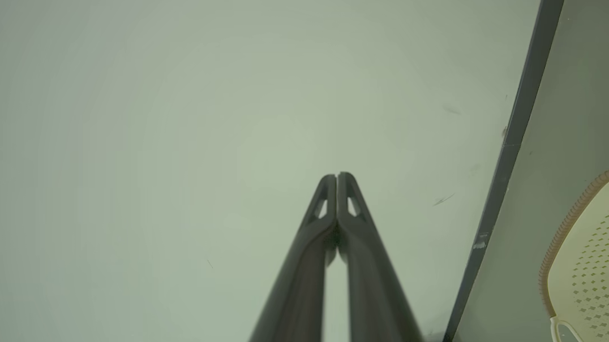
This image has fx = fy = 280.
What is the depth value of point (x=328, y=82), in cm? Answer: 52.0 centimeters
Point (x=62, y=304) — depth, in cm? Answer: 68.8 centimeters
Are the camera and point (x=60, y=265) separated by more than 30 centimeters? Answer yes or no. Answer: yes
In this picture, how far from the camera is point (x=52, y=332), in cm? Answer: 73.1 centimeters
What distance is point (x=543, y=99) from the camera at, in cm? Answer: 47.2 centimeters
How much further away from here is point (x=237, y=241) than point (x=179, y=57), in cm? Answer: 17.9 centimeters
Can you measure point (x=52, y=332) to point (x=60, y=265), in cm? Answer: 25.8 centimeters
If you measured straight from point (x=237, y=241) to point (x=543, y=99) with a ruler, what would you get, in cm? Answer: 68.9 centimeters
